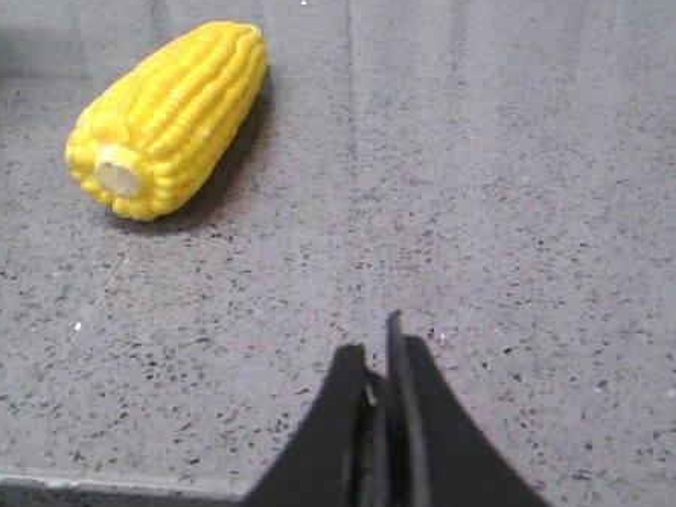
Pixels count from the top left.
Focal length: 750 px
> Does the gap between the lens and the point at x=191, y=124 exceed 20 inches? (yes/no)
No
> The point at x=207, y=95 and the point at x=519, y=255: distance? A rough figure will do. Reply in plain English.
Looks like 5 inches.
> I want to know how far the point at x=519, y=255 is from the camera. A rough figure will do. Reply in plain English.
I'd estimate 11 inches.
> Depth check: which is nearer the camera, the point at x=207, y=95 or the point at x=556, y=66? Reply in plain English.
The point at x=207, y=95.
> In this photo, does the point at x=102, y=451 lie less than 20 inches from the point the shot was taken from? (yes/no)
Yes
